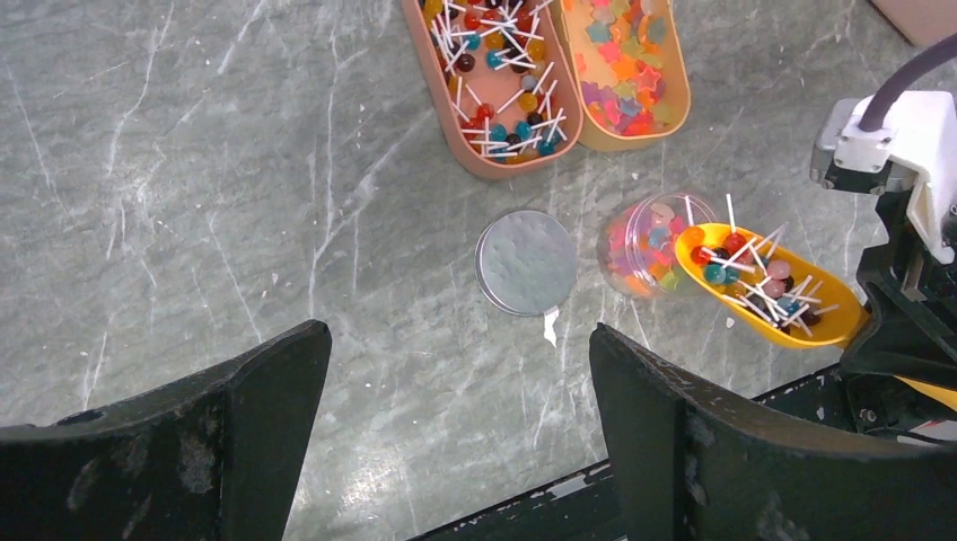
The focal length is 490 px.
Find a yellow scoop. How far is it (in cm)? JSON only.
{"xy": [842, 321], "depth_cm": 31.2}
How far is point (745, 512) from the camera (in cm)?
6.3
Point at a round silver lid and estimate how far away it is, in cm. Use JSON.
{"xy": [526, 258], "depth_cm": 38.4}
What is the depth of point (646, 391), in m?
0.10
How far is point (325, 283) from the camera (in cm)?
35.7
